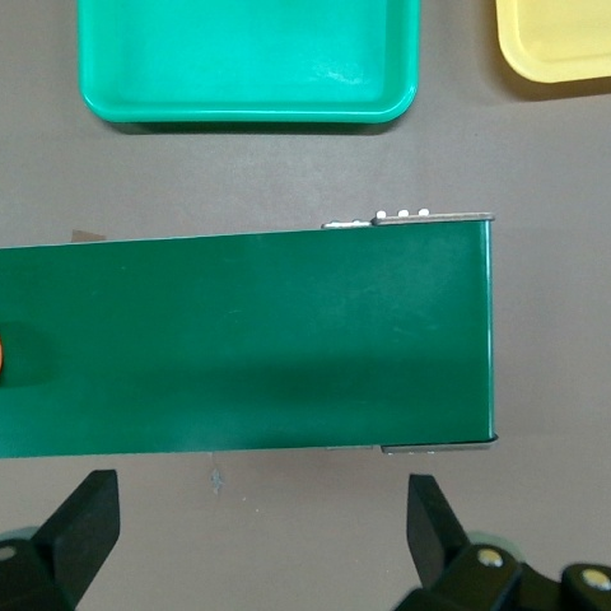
Relative to my gripper, is the green tray seen at (x=323, y=337) on the left or the right? Use a full sentence.

In the photo, the green tray seen at (x=323, y=337) is found to the right of the gripper.

In the image, to point at the green tray seen at (x=323, y=337), up or down for the end effector? Use a full sentence.

Aiming the end effector at the green tray seen at (x=323, y=337) requires, in the camera image, a move up.

How far must the jaws travel forward to reach the level of the yellow tray seen at (x=555, y=41)? [centimetres] Use a full sentence.

In the pointing direction, the distance still to close between the jaws and the yellow tray seen at (x=555, y=41) is 23.5 centimeters.

Estimate the sideways and vertical offset of the yellow tray seen at (x=555, y=41) from the gripper's line of sight. [centimetres] Use a full sentence.

In the wrist camera view, aligning the jaws with the yellow tray seen at (x=555, y=41) takes a move of 20.8 centimeters right and 23.7 centimeters up.

How far does the hand have to reach forward to get level with the green tray seen at (x=323, y=337)? [centimetres] Use a full sentence.

In the gripper's forward direction, the gap from the tips to the green tray seen at (x=323, y=337) measures 17.1 centimeters.

